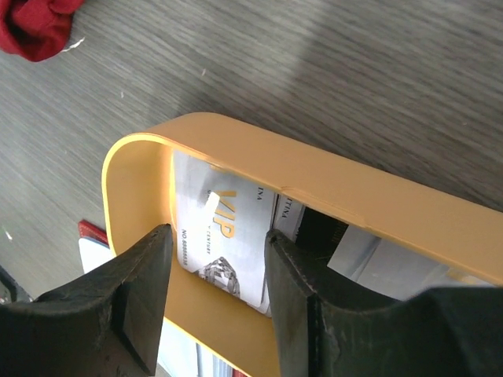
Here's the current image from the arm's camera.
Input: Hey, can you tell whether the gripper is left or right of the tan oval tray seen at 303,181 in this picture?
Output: Left.
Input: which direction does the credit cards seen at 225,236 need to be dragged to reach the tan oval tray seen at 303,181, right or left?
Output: Right.
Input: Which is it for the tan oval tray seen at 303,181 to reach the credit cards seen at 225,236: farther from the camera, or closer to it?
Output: Farther.
